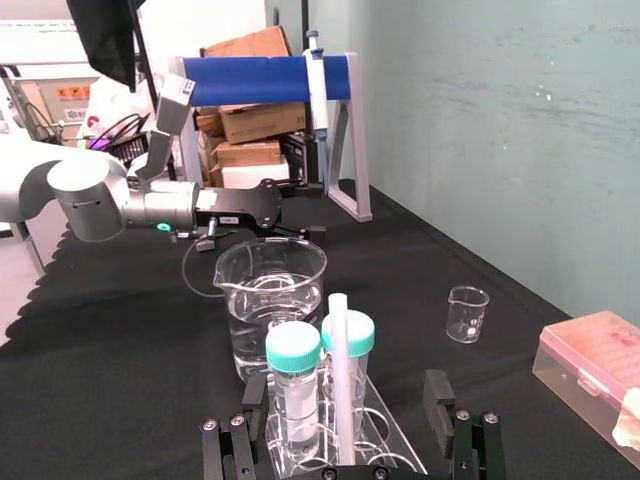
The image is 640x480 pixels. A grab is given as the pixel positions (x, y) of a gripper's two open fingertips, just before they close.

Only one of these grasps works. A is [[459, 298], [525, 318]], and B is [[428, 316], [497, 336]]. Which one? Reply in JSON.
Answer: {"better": "B", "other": "slips"}

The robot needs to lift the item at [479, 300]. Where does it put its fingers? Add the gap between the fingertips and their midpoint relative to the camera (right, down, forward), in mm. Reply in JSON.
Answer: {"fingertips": [[436, 312], [493, 325]], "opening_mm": 60, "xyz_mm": [154, 79, 429]}

